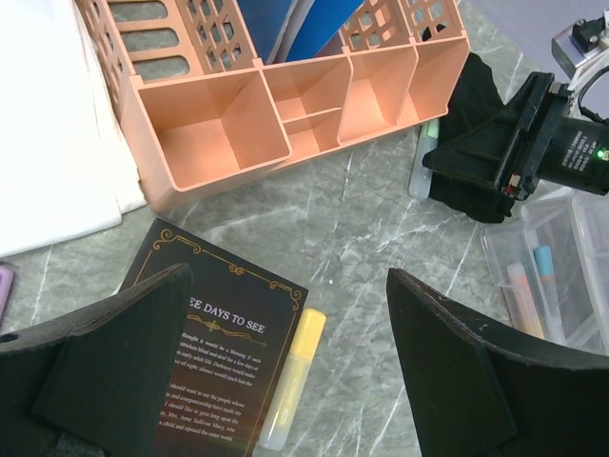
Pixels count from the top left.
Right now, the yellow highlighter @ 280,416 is 21 centimetres from the gripper tips.
